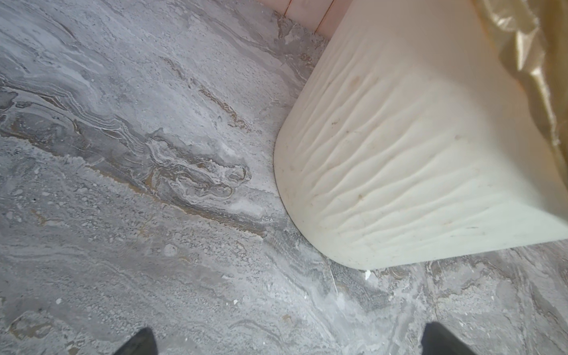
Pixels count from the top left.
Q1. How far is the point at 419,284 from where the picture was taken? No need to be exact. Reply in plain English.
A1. It's 34 centimeters away.

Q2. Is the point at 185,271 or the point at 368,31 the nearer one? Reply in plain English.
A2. Should be the point at 368,31.

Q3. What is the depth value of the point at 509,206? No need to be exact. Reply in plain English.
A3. 15 centimeters from the camera.

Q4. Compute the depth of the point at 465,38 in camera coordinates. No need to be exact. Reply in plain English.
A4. I'd say 12 centimeters.

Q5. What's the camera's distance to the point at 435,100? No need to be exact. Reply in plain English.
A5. It's about 14 centimeters away.

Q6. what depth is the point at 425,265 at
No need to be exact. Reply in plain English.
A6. It's about 36 centimeters away.

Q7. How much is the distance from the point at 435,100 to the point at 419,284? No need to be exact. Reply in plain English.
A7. Estimated: 28 centimeters.

